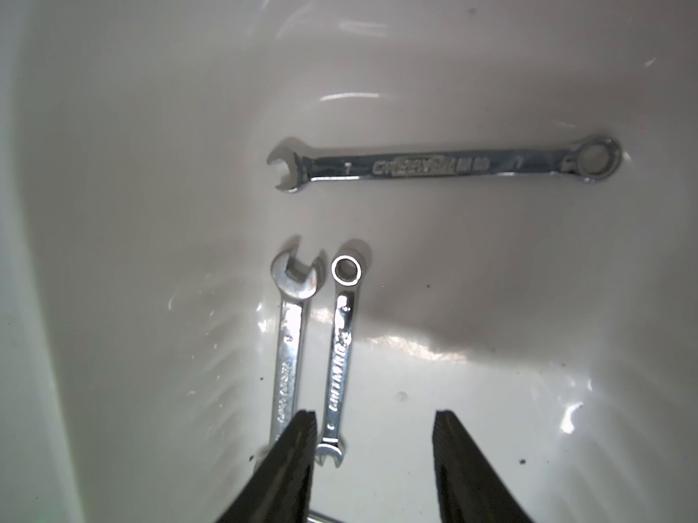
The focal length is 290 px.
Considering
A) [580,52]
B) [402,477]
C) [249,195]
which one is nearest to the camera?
[580,52]

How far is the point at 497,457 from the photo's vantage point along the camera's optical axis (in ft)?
0.409

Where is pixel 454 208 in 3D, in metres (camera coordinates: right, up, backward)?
(0.037, 0.017, -0.099)

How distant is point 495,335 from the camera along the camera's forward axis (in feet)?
0.359

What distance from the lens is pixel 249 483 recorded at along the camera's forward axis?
0.221 feet

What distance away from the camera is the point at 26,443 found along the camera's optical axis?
0.188 metres

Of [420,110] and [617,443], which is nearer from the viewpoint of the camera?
[420,110]

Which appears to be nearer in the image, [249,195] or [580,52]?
[580,52]

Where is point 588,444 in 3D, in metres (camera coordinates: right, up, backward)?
(0.099, -0.070, -0.115)

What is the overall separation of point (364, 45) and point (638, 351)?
13.6cm

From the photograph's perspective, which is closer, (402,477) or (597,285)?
(597,285)

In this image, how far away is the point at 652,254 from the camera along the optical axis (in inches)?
3.52

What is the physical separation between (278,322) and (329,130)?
0.074 meters

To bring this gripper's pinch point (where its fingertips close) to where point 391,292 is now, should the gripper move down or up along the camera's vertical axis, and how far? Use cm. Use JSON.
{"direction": "up", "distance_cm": 3.9}

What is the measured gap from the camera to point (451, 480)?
3.13 inches

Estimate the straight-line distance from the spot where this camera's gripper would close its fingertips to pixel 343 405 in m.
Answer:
0.040

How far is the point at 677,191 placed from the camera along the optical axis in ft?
0.271

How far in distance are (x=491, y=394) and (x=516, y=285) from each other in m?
0.045

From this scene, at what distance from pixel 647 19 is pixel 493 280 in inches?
3.08

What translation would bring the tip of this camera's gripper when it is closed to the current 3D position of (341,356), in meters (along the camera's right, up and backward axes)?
(-0.009, 0.013, -0.031)

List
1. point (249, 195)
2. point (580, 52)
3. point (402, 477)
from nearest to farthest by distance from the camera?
point (580, 52)
point (249, 195)
point (402, 477)

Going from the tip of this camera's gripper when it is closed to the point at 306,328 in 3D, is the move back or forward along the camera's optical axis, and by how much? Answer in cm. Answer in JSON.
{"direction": "forward", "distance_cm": 3.0}

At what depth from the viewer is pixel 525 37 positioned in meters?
0.080

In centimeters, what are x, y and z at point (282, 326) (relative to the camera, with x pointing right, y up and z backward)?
(-2.8, -2.6, -12.6)

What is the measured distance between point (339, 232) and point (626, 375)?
119mm

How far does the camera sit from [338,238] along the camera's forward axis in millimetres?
111

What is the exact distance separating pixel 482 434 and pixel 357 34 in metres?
0.148
